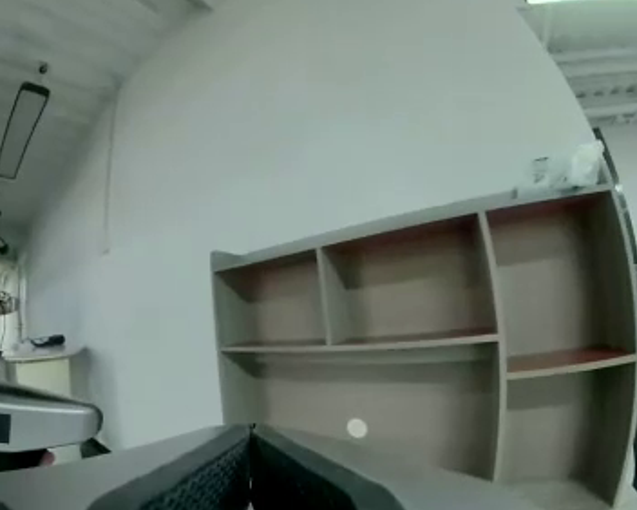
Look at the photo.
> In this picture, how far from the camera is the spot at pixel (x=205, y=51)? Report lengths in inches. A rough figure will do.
Approximately 44 inches
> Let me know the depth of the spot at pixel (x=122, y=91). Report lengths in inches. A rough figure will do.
Approximately 60 inches
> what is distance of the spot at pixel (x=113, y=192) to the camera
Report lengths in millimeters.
Approximately 1329 millimeters
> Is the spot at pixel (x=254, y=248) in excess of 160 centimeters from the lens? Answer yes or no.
No
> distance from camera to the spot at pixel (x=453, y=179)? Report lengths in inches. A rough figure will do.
Approximately 25 inches
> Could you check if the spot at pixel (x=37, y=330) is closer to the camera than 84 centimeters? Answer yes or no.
No
